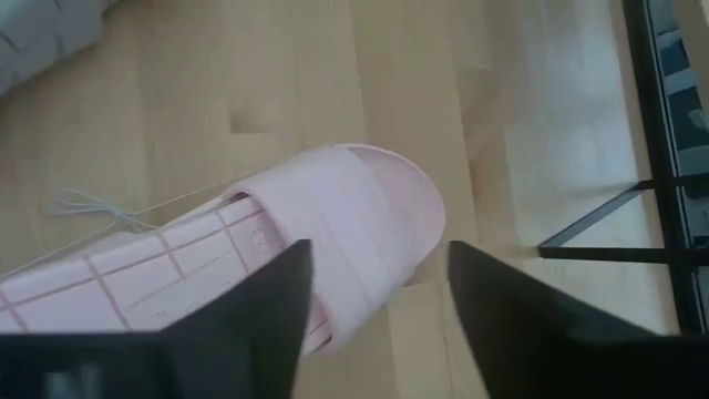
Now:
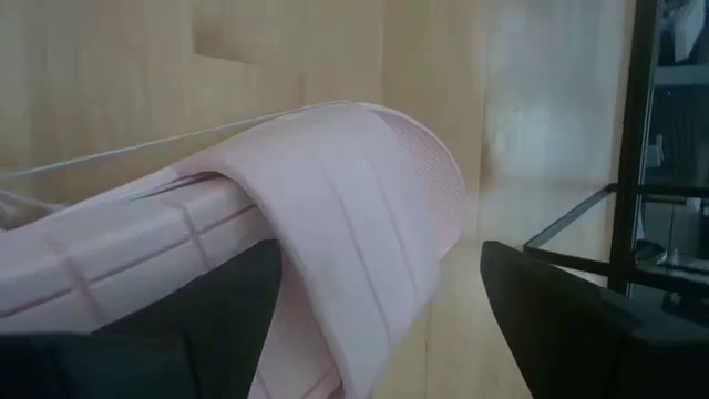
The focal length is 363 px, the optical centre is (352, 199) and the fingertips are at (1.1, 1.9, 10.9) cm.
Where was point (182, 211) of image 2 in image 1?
[218, 215]
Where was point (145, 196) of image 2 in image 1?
[207, 210]
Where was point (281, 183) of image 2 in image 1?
[281, 193]
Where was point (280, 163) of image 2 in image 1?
[280, 182]
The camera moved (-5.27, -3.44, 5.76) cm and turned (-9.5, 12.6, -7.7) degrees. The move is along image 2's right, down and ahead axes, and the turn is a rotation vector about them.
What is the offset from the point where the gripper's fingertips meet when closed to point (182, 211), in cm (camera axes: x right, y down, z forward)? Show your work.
In image 1: (218, 215)
Lens distortion: small
Without the rotation = (218, 215) rotated by (9.5, -12.6, 7.7) degrees = (119, 126)
Shift in y = 126 - 211 = -85 px
Pixels from centre = 126 - 199 = -73 px
Depth = (focal length * move down - pixels from centre * move ahead) / shift = (363 * (-3.44) - (-73) * 5.76) / (-85) = (-1248.72 - (-420.48)) / (-85) = -828.24 / (-85) = 9.7 cm
Right of the camera = (x - centre x) * depth / focal length = (182 - 352) * 9.7 / 363 = -4.5 cm
Down from the camera = (y - centre y) * depth / focal length = (211 - 199) * 9.7 / 363 = 0.3 cm
From the fingertips = (right, down, depth) - fingertips = (-4.5, 0.3, 9.7) - (1.1, 1.9, 10.9) = (-5.6, -1.6, -1.2) cm
Between the fingers? no
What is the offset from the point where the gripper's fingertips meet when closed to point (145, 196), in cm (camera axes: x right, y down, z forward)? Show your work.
In image 1: (207, 210)
Lens distortion: small
Without the rotation = (207, 210) rotated by (9.5, -12.6, 7.7) degrees = (105, 119)
Shift in y = 119 - 196 = -77 px
Pixels from centre = 119 - 199 = -80 px
Depth = (focal length * move down - pixels from centre * move ahead) / shift = (363 * (-3.44) - (-80) * 5.76) / (-77) = (-1248.72 - (-460.8)) / (-77) = -787.92 / (-77) = 10.2 cm
Right of the camera = (x - centre x) * depth / focal length = (145 - 352) * 10.2 / 363 = -5.8 cm
Down from the camera = (y - centre y) * depth / focal length = (196 - 199) * 10.2 / 363 = -0.1 cm
From the fingertips = (right, down, depth) - fingertips = (-5.8, -0.1, 10.2) - (1.1, 1.9, 10.9) = (-6.9, -2.0, -0.7) cm
Between the fingers? no
